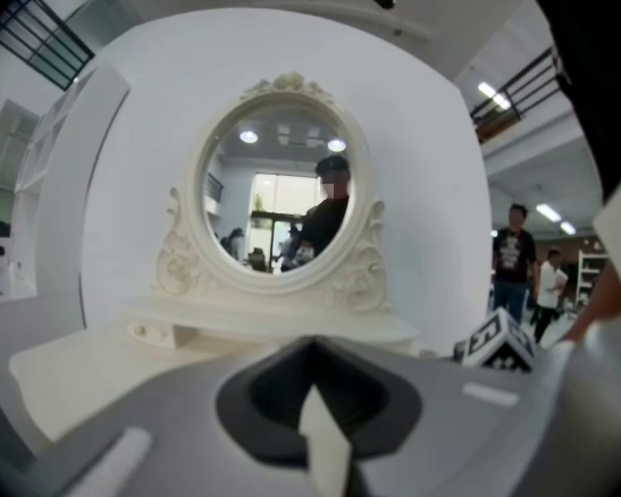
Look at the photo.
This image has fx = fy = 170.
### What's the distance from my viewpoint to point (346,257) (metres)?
I'd say 0.427 m.

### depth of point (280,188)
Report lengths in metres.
Roughly 0.464 m from the viewpoint.

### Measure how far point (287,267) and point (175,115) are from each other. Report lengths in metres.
approx 0.698 m

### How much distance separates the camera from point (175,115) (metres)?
Depth: 0.438 m.

